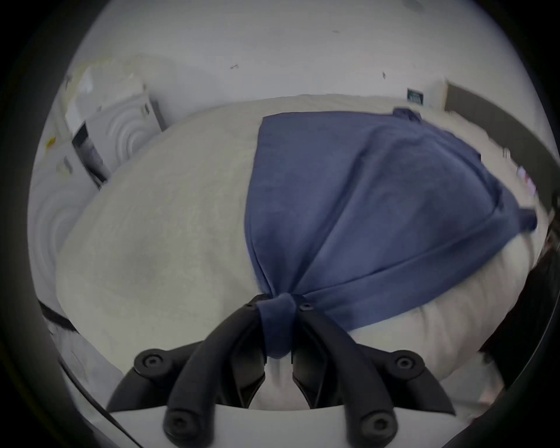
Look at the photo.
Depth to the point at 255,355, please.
Looks like 2.7 inches.

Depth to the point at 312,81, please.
Looks like 30.7 inches.

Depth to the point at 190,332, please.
Looks like 4.2 inches.

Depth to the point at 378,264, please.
Looks like 4.7 inches.

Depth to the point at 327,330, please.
Looks like 2.5 inches.

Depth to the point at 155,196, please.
Looks like 9.8 inches.

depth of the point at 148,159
I'd estimate 17.2 inches.

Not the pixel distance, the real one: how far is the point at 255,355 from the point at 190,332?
Roughly 3.0 inches.

